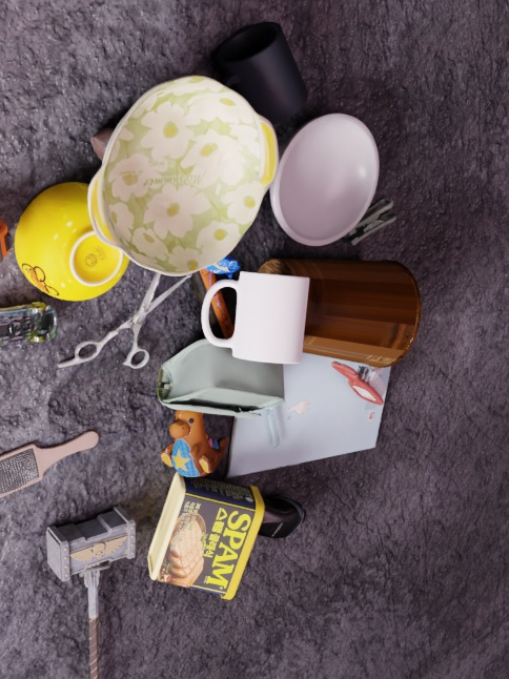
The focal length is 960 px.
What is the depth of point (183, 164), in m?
0.906
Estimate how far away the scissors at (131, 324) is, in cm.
103.3
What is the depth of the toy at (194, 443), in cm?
116.4
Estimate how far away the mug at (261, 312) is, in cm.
102.8
